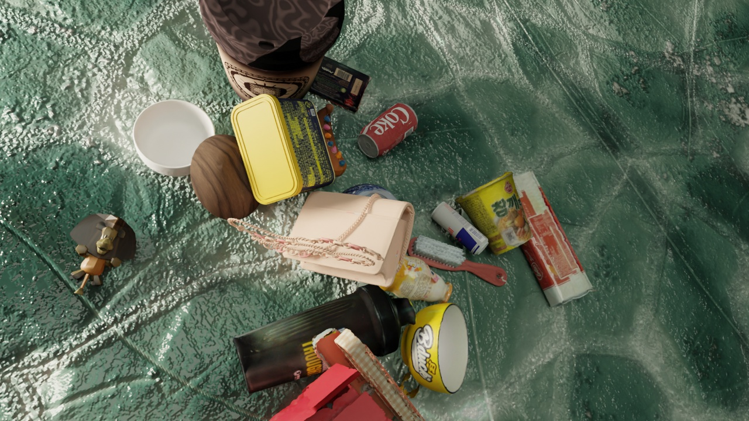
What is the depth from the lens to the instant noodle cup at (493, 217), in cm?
84.2
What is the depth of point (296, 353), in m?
0.637
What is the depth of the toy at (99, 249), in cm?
65.1
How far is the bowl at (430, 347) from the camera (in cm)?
72.7
